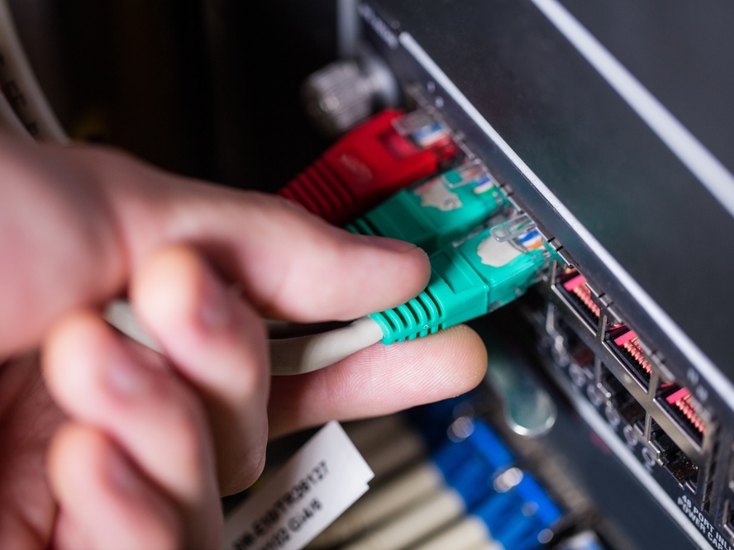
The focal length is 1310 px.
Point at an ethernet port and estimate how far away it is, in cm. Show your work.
Location: (674, 459)
Edges: (653, 424), (695, 491)
Size in pixels = sqrt((695 - 653)^2 + (491 - 424)^2) = 79 px
Real size: about 1.4 cm
Depth = focal length * real size / size in pixels = 1310 * 1.4 / 79 = 23.2 cm
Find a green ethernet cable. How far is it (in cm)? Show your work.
Location: (470, 280)
Edges: (381, 339), (540, 237)
Size in pixels = sqrt((540 - 381)^2 + (339 - 237)^2) = 189 px
Real size: about 3.4 cm
Depth = focal length * real size / size in pixels = 1310 * 3.4 / 189 = 23.6 cm
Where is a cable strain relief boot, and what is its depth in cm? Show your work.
Location: (321, 192)
Edges: (295, 177), (350, 210)
Size in pixels = sqrt((350 - 295)^2 + (210 - 177)^2) = 64 px
Real size: about 1.3 cm
Depth = focal length * real size / size in pixels = 1310 * 1.3 / 64 = 26.6 cm
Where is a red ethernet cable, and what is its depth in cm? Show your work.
Location: (369, 167)
Edges: (291, 200), (446, 132)
Size in pixels = sqrt((446 - 291)^2 + (200 - 132)^2) = 169 px
Real size: about 3.4 cm
Depth = focal length * real size / size in pixels = 1310 * 3.4 / 169 = 26.4 cm
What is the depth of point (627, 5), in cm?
21.7
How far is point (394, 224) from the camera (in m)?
0.243
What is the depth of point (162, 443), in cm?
18.7
